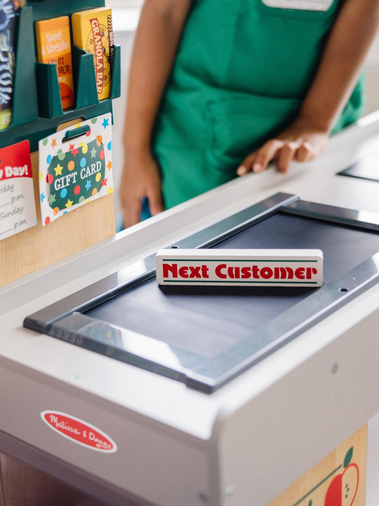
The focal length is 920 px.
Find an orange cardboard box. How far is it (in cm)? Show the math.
Position in the image: (57, 53)
Endpoints: (49, 20), (70, 106)
Span in the image = sqrt((70 - 49)**2 + (106 - 20)**2) = 89 px
True span ~ 9.5 cm
Depth = focal length * true span / span in the image = 920 * 9.5 / 89 = 98.2 cm
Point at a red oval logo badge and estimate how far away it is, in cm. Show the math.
Position in the image: (78, 431)
Endpoints: (41, 413), (116, 449)
Span in the image = sqrt((116 - 41)**2 + (449 - 413)**2) = 83 px
True span ~ 7.9 cm
Depth = focal length * true span / span in the image = 920 * 7.9 / 83 = 87.6 cm
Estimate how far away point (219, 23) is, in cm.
144.7
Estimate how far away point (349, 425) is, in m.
0.95
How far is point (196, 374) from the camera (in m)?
0.85
